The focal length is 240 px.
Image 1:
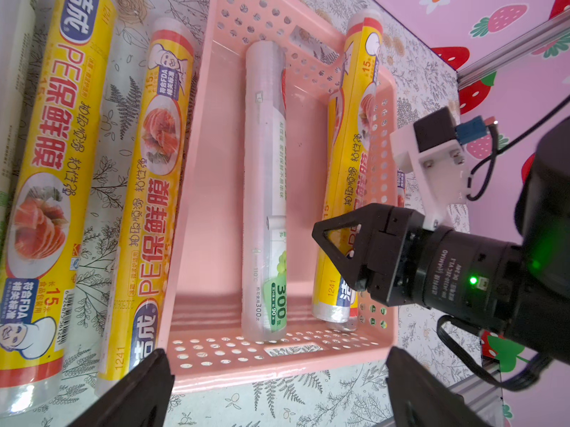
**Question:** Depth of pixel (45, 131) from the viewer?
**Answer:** 169 millimetres

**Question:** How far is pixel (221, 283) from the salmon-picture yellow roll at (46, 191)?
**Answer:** 157 millimetres

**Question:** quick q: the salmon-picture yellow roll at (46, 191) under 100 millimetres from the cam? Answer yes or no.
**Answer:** no

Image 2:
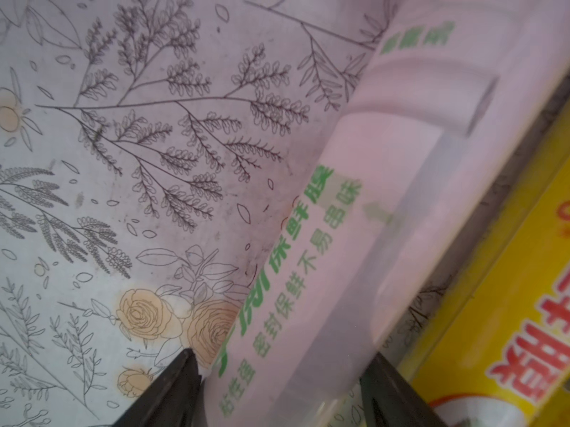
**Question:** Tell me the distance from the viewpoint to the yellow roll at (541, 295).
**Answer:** 74 millimetres

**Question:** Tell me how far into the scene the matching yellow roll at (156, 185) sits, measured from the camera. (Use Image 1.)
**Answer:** 203 millimetres

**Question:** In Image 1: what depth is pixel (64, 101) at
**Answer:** 177 millimetres

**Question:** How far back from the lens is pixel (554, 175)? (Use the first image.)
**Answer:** 95 millimetres

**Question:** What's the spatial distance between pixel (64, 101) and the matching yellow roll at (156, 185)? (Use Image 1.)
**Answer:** 81 millimetres

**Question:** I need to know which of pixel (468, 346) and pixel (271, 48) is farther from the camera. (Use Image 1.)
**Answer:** pixel (468, 346)

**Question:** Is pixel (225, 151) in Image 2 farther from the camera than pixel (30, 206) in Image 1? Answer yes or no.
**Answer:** no

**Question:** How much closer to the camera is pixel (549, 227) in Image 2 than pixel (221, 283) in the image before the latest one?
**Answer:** 178 millimetres

